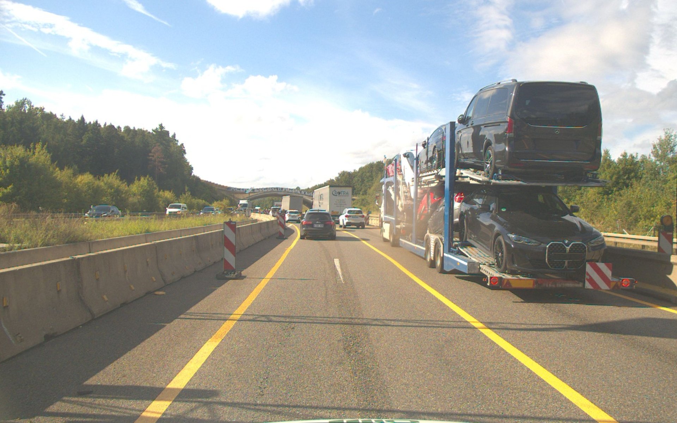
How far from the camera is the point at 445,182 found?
15.1 meters

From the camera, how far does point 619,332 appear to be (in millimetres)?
7377

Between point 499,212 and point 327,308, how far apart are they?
4.15 m

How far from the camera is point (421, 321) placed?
7926 mm

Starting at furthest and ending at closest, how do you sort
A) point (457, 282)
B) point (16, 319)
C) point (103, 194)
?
point (103, 194) > point (457, 282) > point (16, 319)

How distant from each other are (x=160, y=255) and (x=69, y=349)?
5.22 m

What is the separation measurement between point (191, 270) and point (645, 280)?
9522 mm

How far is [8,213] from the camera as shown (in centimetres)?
1068

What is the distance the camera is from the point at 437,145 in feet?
53.9

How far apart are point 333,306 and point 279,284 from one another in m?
2.75

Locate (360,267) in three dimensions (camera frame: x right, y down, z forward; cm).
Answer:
(44, 151, 1533)

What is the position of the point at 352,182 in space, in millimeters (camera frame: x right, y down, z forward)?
(931, -2652, 62667)

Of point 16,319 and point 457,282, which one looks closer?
point 16,319

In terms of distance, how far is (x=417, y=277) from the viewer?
42.8 ft

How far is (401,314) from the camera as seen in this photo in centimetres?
846

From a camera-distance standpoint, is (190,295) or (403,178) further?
(403,178)

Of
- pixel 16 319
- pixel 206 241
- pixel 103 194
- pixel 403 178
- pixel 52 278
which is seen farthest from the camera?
pixel 103 194

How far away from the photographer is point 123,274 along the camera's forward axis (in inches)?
358

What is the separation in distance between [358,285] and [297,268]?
3583 mm

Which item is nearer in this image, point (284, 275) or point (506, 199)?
point (506, 199)

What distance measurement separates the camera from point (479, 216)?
1207 centimetres

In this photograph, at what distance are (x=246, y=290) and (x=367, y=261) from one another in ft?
22.1

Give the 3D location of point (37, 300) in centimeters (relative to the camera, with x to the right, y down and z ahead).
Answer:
(-344, 99, 639)
